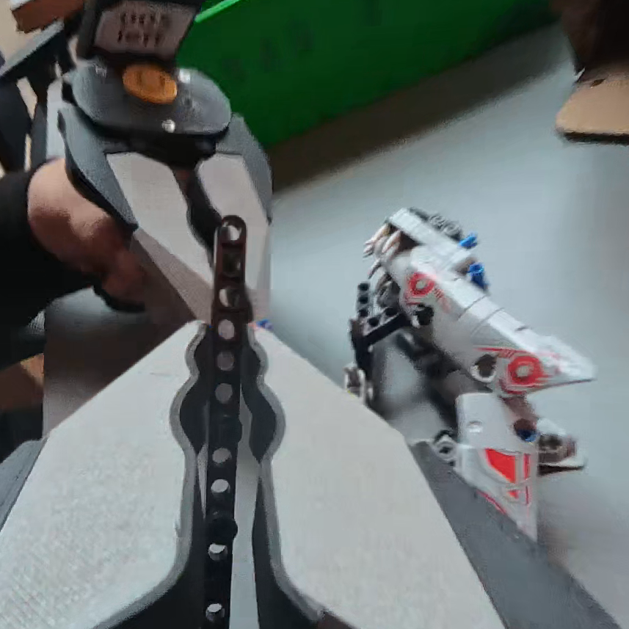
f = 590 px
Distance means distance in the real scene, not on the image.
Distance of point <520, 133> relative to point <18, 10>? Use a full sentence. Measured point to point, point <18, 10> and point <520, 133> are 25 inches apart.
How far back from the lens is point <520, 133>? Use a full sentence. In this image, the depth of point <520, 133> is roughly 15 inches.
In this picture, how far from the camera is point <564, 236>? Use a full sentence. Along the camera's viewing axis, point <564, 236> is 12 inches out.
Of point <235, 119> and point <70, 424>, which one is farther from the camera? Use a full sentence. Of point <70, 424> and point <235, 119>, the more remote from the camera is point <235, 119>.
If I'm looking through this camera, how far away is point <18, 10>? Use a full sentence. Point <18, 10> has a depth from the camera of 28 inches.
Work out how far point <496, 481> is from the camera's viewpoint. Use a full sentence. Point <496, 481> appears at a camera distance of 7 inches.
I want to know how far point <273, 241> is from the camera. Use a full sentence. In camera coordinates, point <273, 241> has a depth of 15 inches.
